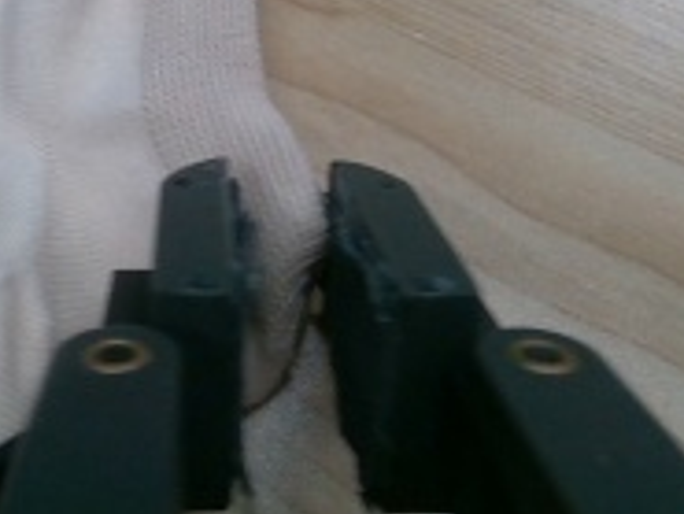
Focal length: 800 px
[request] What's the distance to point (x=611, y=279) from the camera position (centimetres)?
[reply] Close to 11.9 cm.
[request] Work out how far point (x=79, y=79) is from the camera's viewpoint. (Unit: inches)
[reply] Approximately 4.0 in.
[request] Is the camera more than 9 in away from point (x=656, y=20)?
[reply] No.
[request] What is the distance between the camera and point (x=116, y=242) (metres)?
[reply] Around 0.093 m.
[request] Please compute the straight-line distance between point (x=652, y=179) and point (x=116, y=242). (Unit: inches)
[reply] Around 3.1 in, point to point.
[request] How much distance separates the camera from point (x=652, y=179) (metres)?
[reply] 0.126 m, roughly.
